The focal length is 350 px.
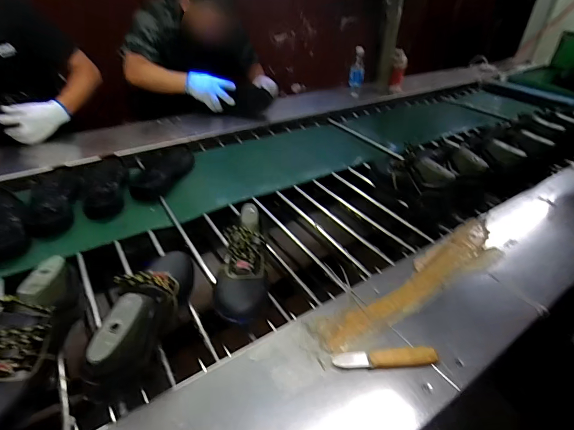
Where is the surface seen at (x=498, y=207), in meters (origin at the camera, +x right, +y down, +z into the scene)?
(0.552, -0.019, 0.887)

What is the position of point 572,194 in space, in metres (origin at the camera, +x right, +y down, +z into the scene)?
(0.795, -0.056, 0.939)

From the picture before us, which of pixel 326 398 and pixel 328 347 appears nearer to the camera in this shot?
pixel 326 398

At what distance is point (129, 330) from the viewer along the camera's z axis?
49.9 cm

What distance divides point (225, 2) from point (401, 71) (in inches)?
33.01

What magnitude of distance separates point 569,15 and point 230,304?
2.62 meters

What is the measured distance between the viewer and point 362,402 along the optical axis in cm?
49.3

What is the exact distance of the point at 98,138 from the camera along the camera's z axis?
137.1 cm

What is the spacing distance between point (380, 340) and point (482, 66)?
2.18 m

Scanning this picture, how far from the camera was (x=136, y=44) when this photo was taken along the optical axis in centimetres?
135.2

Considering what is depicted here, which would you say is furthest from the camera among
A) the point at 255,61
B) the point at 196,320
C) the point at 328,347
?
the point at 255,61

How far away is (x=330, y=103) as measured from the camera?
1549mm

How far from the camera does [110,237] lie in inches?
32.41

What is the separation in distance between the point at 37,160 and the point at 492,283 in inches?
51.48

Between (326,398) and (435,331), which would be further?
(435,331)

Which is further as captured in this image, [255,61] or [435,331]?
[255,61]

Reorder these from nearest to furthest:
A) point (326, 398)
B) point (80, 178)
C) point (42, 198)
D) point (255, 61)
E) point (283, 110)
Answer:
point (326, 398), point (42, 198), point (80, 178), point (283, 110), point (255, 61)

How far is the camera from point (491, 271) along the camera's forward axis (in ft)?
2.28

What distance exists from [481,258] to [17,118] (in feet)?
4.34

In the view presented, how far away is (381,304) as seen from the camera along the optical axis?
620 mm

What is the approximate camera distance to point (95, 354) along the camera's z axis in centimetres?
46.4

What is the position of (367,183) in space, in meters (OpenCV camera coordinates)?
(0.244, -0.095, 1.038)

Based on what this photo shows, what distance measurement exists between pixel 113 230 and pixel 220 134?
546 millimetres
